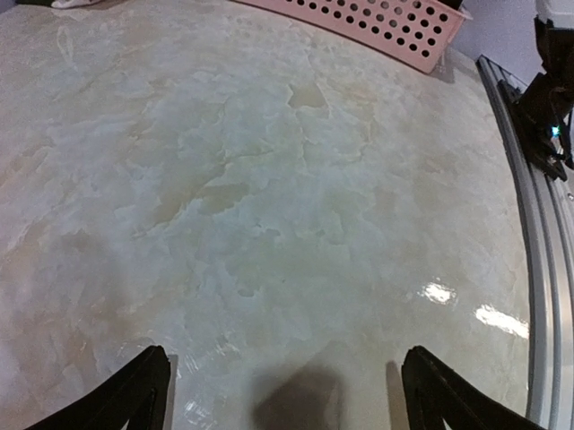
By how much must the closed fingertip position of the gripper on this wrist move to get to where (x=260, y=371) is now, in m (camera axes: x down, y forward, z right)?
(0.009, 0.014, -0.010)

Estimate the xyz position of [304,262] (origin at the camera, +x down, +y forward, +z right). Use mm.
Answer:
(23, 138, 9)

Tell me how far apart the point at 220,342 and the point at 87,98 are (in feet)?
0.600

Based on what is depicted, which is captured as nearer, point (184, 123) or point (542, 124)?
point (184, 123)

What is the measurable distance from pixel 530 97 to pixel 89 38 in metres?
0.495

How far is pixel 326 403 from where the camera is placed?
10.3cm

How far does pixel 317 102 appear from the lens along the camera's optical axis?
0.211m

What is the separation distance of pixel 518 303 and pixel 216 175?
0.196m

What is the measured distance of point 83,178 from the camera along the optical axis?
0.138m

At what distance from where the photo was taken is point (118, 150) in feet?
0.502

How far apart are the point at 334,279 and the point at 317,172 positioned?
6.4 cm

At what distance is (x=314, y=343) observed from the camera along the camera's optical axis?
0.383 ft

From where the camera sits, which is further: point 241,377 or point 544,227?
point 544,227

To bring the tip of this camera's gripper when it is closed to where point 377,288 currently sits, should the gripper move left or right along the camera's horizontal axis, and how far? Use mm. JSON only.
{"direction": "right", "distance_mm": 43}

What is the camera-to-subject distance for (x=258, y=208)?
5.87 inches

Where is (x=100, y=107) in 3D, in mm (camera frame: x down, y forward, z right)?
(-69, 170, -123)

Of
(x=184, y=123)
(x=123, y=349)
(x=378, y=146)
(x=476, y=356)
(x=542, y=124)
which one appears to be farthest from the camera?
(x=542, y=124)

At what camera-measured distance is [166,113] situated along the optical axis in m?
0.176

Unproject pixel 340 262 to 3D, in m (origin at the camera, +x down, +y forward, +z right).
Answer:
(0.024, 0.141, 0.026)

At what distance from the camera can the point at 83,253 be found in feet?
0.383

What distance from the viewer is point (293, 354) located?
0.113 meters

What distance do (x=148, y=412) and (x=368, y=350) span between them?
3.54 inches

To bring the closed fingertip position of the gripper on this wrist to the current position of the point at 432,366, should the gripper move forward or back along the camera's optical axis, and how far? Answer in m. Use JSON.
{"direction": "back", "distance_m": 0.018}

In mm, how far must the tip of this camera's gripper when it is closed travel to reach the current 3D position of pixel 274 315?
30

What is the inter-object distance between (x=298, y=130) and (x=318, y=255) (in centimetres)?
8.7

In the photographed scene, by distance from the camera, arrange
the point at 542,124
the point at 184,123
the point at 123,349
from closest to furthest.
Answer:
the point at 123,349 < the point at 184,123 < the point at 542,124

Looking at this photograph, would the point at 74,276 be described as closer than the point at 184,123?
Yes
